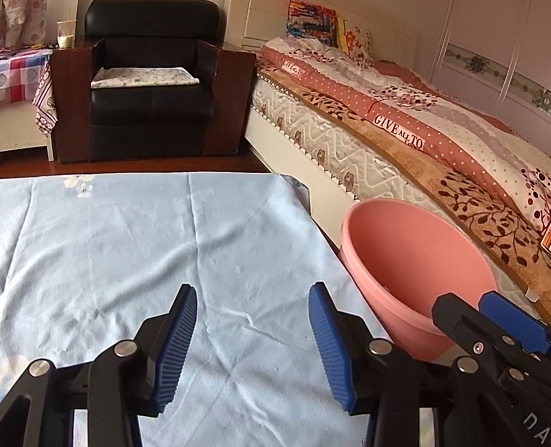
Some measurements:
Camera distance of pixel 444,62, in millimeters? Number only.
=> 2519
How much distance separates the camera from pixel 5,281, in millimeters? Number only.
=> 197
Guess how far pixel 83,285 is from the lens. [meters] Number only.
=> 0.229
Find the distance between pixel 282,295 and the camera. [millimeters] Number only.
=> 279
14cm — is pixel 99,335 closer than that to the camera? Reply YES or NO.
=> NO
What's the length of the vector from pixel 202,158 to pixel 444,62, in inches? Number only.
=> 109.9
